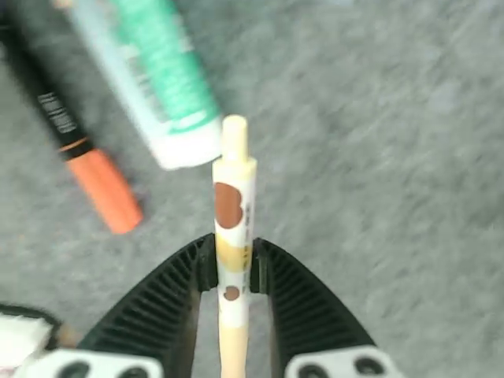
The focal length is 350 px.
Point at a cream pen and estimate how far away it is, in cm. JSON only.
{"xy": [233, 197], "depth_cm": 10.1}
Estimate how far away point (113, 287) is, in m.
0.20
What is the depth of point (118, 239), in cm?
17.9
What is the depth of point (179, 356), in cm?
8.3
